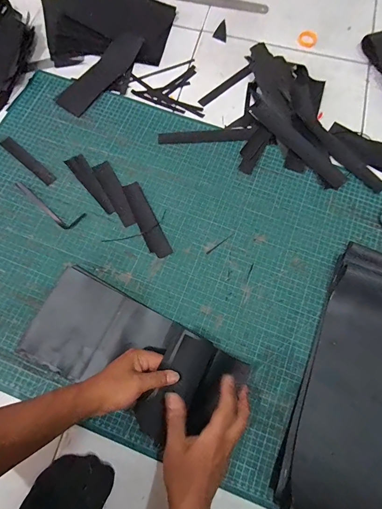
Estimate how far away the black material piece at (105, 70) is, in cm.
66.4
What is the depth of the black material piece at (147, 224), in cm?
56.0
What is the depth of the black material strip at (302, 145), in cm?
61.6
